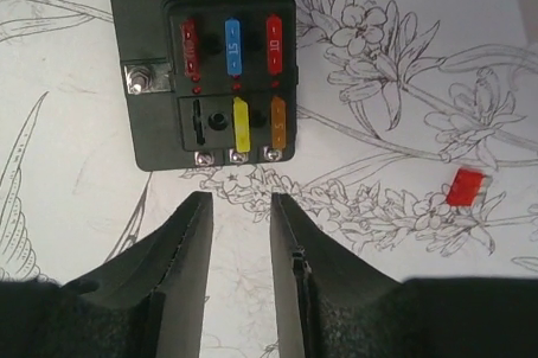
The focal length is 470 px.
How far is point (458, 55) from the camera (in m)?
0.20
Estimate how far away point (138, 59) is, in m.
0.19
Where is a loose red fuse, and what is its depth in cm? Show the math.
Pixel: (468, 186)
Edge pixels: (456, 206), (473, 169)
Span in the image = sqrt((473 - 456)^2 + (206 - 169)^2) = 41 px
Real span ≈ 2.0 cm
Depth = focal length * real span / span in the image = 470 * 2.0 / 41 = 22.9 cm
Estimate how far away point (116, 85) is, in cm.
19.6
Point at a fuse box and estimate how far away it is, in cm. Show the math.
Pixel: (203, 66)
Edge pixels: (120, 70), (297, 58)
Span in the image = sqrt((297 - 120)^2 + (70 - 58)^2) = 177 px
Real span ≈ 7.1 cm
Depth = focal length * real span / span in the image = 470 * 7.1 / 177 = 18.9 cm
